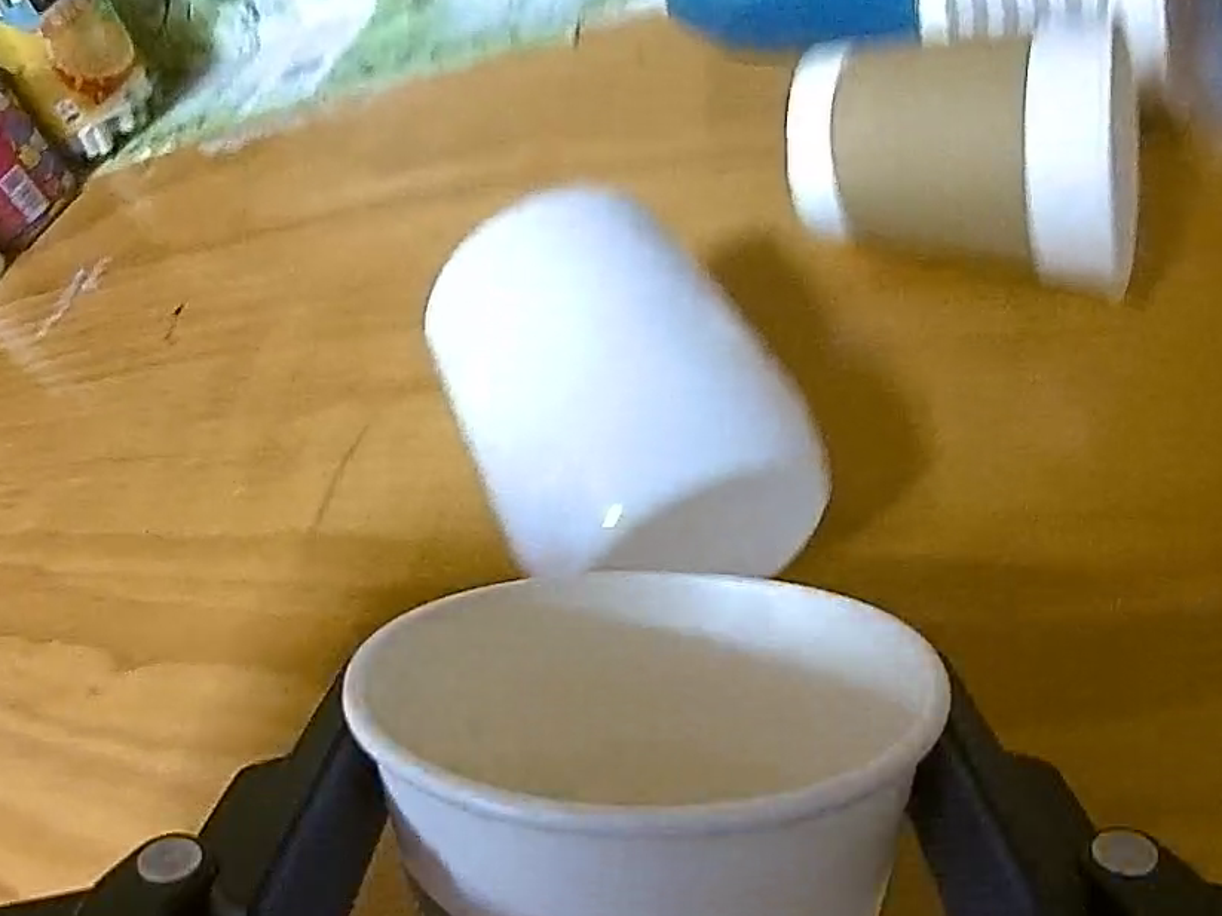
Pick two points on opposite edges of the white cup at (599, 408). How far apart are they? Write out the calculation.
Actual size ≈ 6.4 cm
Endpoints: (475, 464), (758, 337)
Apparent size = √((758 - 475)² + (464 - 337)²) = 310 px
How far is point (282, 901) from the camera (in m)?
0.07
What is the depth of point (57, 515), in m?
0.29
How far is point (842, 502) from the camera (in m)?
0.20
